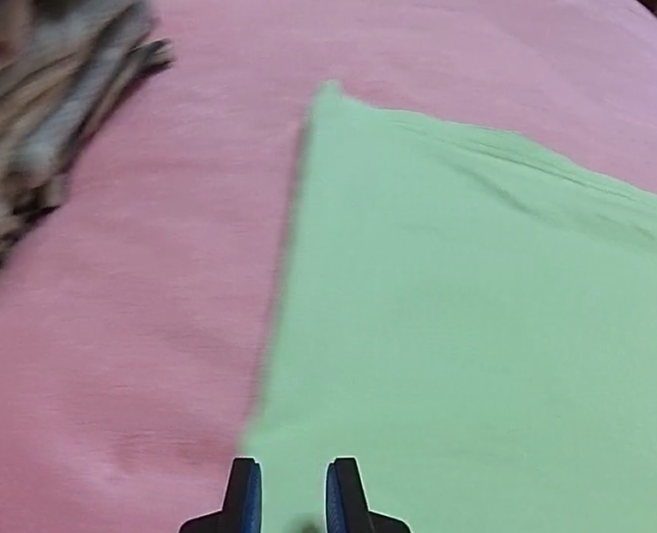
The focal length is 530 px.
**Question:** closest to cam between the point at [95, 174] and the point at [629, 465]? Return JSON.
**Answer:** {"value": "point at [629, 465]"}

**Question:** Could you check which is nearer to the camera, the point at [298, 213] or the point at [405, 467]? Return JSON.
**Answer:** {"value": "point at [405, 467]"}

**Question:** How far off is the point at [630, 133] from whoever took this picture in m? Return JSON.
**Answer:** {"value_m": 0.399}

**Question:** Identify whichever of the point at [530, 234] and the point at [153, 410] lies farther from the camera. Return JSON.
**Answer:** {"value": "point at [530, 234]"}

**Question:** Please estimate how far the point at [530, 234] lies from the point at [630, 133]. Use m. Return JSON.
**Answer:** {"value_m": 0.236}

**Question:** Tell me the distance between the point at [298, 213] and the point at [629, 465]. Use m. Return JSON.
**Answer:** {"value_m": 0.178}

